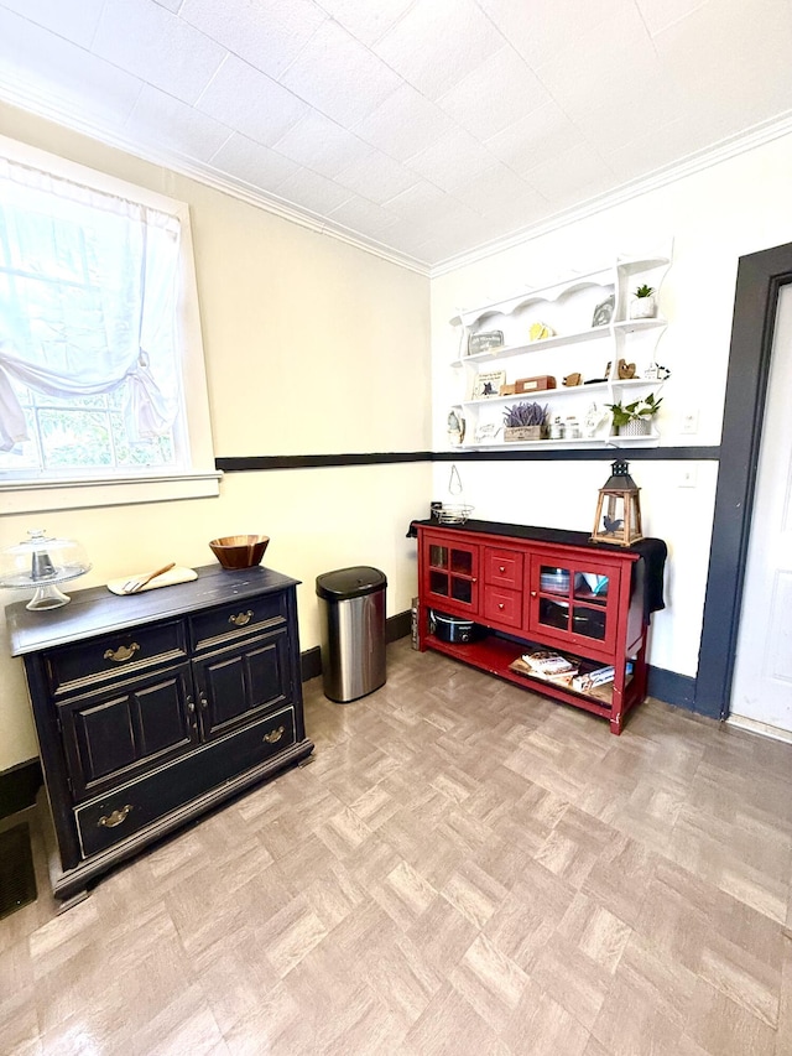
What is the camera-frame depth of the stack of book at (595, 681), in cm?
222.9
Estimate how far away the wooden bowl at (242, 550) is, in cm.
198.6
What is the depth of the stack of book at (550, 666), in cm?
240.2
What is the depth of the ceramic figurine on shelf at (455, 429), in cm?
299.0
